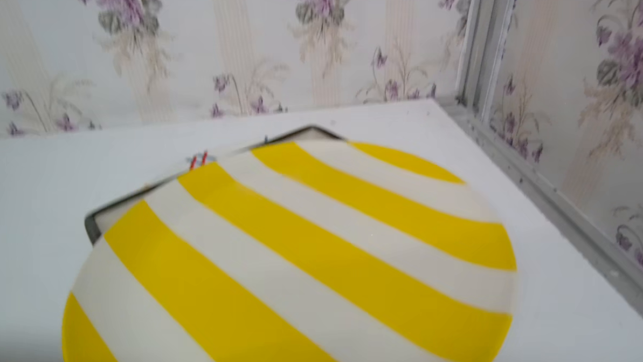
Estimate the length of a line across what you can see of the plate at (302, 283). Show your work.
Actual size ~ 22.9 cm
Opposite edges: (62, 334), (514, 280)
Size in pixels = sqrt((514 - 62)**2 + (334 - 280)**2) = 455 px
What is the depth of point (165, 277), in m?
0.23
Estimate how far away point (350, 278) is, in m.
0.23
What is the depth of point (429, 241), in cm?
25.0
